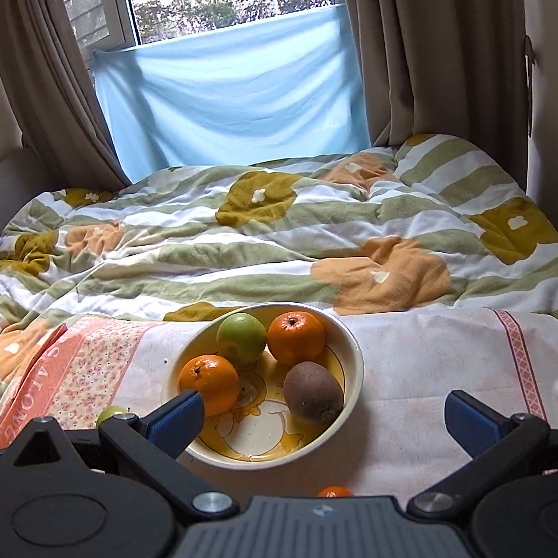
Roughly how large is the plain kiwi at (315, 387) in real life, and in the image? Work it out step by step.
Real span ≈ 4.9 cm
Edge pixels: (301, 418), (325, 369)
Span in the image = √((325 - 301)² + (418 - 369)²) = 55 px
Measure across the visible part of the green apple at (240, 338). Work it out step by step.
Real span ≈ 5.1 cm
Edge pixels: (221, 324), (261, 353)
Span in the image = √((261 - 221)² + (353 - 324)²) = 49 px
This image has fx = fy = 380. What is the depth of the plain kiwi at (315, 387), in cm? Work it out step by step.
Depth = focal length × real span / span in the image = 380 × 4.9 / 55 = 33.9 cm
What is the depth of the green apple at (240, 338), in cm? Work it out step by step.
Depth = focal length × real span / span in the image = 380 × 5.1 / 49 = 39.6 cm
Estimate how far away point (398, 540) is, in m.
0.048
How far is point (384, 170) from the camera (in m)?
1.146
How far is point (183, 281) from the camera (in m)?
0.876
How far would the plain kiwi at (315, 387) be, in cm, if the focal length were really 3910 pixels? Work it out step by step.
Depth = focal length × real span / span in the image = 3910 × 4.9 / 55 = 348.3 cm
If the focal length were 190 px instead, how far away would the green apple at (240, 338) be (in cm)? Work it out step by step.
Depth = focal length × real span / span in the image = 190 × 5.1 / 49 = 19.8 cm
